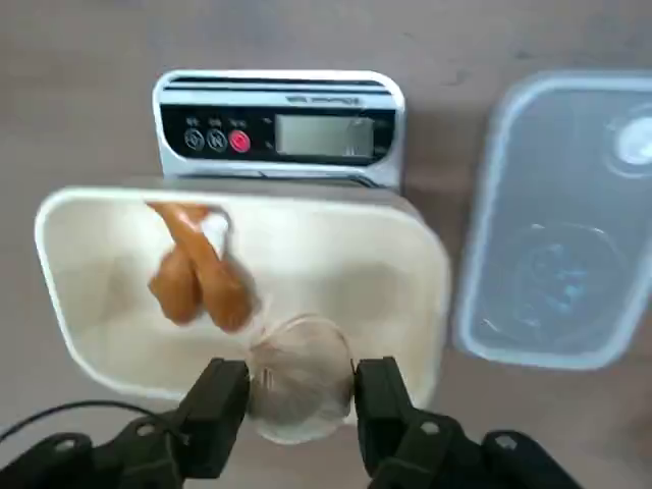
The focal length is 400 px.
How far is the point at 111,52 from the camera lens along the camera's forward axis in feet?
0.78

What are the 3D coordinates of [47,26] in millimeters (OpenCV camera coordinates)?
(-171, -135, 238)

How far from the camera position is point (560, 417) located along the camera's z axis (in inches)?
11.89

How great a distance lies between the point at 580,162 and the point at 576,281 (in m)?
0.08

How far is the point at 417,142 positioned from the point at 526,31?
0.08 m

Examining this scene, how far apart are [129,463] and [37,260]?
294 mm

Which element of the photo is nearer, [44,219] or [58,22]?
[44,219]

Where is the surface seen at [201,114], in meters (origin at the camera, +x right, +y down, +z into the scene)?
(-0.075, -0.079, 0.231)

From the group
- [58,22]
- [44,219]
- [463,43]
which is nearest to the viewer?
[44,219]

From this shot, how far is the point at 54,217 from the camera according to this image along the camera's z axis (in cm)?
18.6

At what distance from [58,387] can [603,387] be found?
46.3 centimetres

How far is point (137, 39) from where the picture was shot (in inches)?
9.19

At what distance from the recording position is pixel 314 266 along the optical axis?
24.2 cm

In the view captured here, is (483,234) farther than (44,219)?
Yes

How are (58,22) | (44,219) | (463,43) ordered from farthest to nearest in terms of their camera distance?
(58,22)
(463,43)
(44,219)

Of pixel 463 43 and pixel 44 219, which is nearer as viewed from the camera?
pixel 44 219

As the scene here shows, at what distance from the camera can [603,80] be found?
0.21 metres

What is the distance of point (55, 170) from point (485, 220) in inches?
11.65

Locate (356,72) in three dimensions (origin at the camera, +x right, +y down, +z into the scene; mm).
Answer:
(15, -97, 217)

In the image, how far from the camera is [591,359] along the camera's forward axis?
0.28m

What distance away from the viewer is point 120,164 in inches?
10.52

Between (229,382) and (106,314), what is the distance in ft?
0.51

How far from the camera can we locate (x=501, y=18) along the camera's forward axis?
20.5 cm
